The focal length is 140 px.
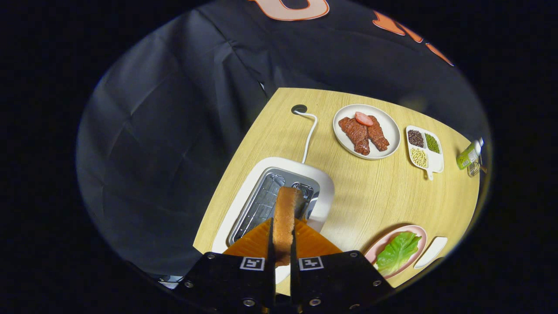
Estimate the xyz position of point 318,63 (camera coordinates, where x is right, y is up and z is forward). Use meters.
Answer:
(0.160, 0.524, 0.487)

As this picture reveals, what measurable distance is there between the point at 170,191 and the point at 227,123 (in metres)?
0.553

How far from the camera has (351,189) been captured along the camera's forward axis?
31.5 cm

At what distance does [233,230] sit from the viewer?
18.2cm

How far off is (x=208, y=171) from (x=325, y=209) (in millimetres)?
769

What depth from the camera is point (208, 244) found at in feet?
1.112

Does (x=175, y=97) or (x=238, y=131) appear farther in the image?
(x=238, y=131)

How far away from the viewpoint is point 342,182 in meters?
0.328

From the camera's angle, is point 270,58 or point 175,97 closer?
point 175,97

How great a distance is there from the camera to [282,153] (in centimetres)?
42.0

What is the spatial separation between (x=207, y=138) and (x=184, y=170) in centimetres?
23.8

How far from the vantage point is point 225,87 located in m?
0.625

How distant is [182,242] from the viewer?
54.4cm

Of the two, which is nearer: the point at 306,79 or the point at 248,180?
the point at 248,180

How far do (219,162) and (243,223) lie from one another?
2.386ft

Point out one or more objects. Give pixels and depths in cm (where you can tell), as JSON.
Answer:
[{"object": "green leaf", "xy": [397, 252]}, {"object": "small white tray", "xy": [431, 252]}, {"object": "bottle", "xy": [470, 155]}, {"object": "pink plate", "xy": [382, 245], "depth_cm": 21.0}, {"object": "wooden table", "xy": [375, 196], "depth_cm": 28.8}, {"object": "white toaster", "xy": [320, 183], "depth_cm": 17.5}]

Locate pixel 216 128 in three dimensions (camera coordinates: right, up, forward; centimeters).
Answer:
(-39.4, 23.0, 76.3)

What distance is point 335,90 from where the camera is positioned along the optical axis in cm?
61.3
